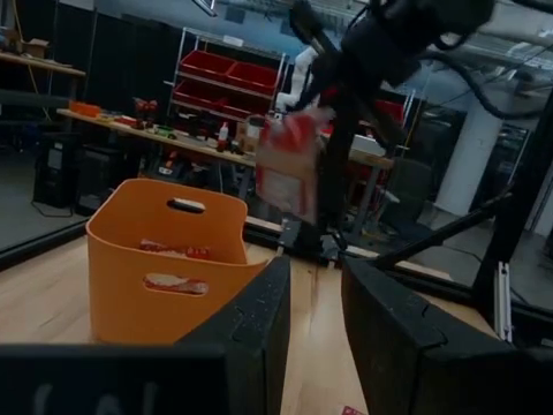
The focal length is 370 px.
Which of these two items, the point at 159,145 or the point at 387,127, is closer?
the point at 387,127

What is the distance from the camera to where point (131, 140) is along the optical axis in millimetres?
3327

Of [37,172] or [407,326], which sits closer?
[407,326]

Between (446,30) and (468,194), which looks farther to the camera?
(468,194)

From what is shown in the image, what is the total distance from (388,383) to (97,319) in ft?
1.256

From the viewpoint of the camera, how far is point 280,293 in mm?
81

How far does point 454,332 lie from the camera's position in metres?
0.062

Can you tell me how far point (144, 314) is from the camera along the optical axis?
14.76 inches

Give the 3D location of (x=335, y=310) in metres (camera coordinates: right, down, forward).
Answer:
(0.096, 0.167, 0.600)

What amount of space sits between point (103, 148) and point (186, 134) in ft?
2.351

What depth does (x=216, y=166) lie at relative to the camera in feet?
11.222

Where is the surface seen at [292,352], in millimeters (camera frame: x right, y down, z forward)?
(19, 178, 457)

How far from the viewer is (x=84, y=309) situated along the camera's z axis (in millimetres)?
429

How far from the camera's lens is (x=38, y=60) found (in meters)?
3.623

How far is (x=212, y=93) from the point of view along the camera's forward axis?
4.004 metres

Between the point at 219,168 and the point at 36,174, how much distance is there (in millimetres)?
1535

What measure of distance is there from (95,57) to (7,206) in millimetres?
2171
